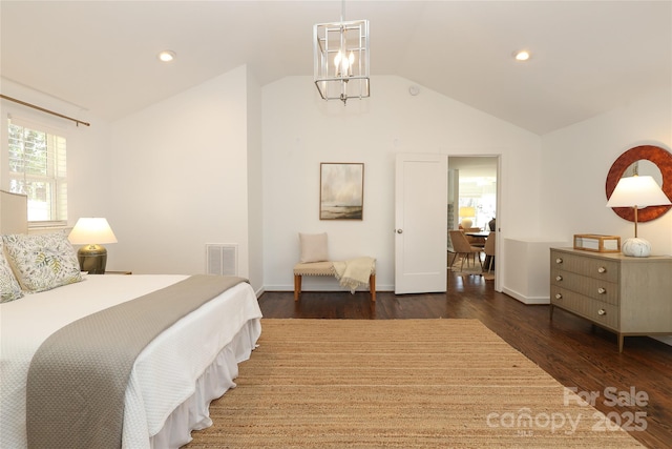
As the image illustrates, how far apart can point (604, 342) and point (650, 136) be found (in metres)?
1.97

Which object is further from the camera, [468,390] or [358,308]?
[358,308]

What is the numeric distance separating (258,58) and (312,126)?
1181 mm

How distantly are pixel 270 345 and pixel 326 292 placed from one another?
2.10 meters

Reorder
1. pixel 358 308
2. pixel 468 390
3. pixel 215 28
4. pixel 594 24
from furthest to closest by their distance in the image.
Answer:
pixel 358 308
pixel 215 28
pixel 594 24
pixel 468 390

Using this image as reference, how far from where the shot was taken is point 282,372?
2463 mm

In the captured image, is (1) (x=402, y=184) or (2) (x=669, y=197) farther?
(1) (x=402, y=184)

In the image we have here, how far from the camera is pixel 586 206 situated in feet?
13.2

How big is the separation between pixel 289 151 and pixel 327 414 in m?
3.85

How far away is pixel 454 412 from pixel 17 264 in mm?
2923

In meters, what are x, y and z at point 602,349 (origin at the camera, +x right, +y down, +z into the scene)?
(2.30, 1.08, 2.94)

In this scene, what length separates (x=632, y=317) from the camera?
2.87 m

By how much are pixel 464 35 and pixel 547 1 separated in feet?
2.98

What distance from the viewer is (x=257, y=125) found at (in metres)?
4.82

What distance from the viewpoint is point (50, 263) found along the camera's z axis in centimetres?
240

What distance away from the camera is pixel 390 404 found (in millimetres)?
2059

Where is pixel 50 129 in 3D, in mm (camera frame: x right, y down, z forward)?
(-2844, -943, 3389)

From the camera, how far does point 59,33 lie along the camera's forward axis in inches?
111

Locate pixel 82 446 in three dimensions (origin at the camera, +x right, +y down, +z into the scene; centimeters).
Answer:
(-96, 84, 128)

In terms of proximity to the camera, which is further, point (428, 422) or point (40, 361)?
point (428, 422)

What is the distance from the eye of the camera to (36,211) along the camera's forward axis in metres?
3.28

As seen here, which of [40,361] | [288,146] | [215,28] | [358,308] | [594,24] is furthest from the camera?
[288,146]

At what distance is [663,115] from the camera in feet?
10.1
